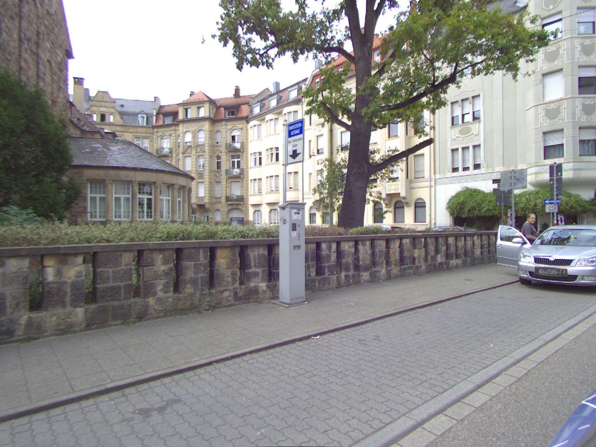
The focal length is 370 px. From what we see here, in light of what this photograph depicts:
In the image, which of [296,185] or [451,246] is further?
[296,185]

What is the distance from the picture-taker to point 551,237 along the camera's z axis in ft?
33.5

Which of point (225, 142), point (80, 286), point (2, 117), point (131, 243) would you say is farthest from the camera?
point (225, 142)

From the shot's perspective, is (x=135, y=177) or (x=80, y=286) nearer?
(x=80, y=286)

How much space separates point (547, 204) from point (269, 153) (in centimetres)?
3154

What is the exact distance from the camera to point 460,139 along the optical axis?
94.0 ft

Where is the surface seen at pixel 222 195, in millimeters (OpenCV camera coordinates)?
(-10895, -3851, 52991)

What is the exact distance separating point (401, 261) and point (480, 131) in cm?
2223

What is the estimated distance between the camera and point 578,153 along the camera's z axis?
22358 millimetres

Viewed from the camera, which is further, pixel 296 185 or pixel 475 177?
pixel 296 185

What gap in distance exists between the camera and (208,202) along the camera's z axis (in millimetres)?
52258

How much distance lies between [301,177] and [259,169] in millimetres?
8224

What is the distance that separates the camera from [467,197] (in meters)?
27.1

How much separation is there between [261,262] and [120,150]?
76.4ft

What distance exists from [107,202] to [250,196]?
2838 cm

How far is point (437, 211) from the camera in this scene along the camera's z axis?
102ft

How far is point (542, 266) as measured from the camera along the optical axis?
26.7 feet

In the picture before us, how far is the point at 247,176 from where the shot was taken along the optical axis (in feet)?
170

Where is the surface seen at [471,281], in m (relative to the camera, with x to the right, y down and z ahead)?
(4.16, 1.34, 8.89)

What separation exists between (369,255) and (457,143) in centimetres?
2376

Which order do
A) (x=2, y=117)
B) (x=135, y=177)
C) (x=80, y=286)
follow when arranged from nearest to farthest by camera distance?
(x=80, y=286)
(x=2, y=117)
(x=135, y=177)

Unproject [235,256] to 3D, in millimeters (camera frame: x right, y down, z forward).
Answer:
(-1248, 619, 7353)

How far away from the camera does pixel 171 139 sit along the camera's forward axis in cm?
5564
